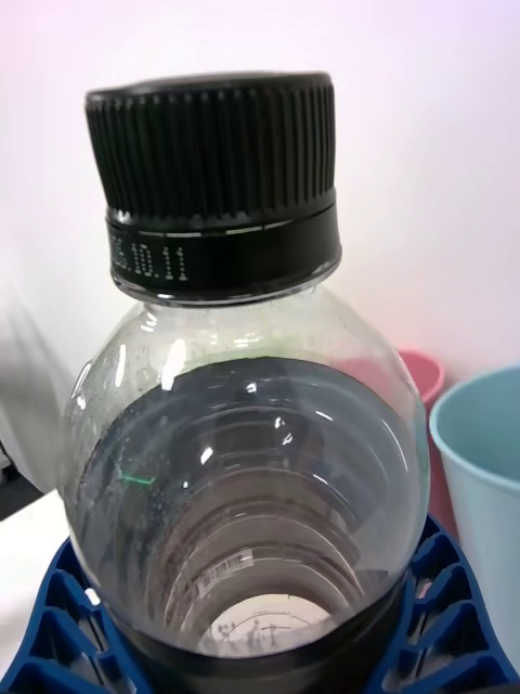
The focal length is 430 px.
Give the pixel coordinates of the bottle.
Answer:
(244, 434)

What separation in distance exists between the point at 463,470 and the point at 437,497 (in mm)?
113

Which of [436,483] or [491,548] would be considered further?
[436,483]

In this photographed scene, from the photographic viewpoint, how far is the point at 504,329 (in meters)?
0.358

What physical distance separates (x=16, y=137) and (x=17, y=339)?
0.816 meters

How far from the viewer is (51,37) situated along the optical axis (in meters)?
0.673

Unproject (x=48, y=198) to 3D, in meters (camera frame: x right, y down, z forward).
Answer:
(-0.444, -0.324, 0.905)

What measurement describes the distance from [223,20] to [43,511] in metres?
0.858

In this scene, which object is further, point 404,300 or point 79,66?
point 79,66

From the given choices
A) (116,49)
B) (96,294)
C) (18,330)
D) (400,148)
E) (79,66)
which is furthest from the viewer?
(18,330)

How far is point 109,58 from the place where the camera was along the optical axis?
58.8 cm

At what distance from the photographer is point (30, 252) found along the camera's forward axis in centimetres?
109.7

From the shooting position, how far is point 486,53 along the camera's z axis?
297 millimetres

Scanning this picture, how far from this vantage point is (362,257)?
42.8 cm

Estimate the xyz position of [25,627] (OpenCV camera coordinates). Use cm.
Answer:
(-29.6, 35.6, 54.1)

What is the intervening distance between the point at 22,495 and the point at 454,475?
2.616 metres

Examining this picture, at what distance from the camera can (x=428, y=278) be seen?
38.8cm

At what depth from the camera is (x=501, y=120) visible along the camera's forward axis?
30.6 centimetres
